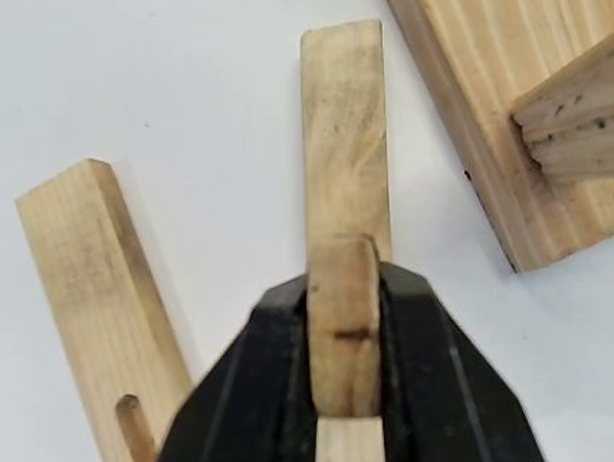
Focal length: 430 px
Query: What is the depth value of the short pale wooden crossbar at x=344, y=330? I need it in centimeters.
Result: 7 cm
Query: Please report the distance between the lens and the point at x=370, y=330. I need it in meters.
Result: 0.07 m
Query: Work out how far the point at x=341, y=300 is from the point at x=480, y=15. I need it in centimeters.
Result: 12 cm
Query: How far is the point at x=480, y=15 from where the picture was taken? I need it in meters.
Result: 0.15 m
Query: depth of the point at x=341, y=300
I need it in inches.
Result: 3 in
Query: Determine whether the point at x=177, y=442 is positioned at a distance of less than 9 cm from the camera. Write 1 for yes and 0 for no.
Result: 1
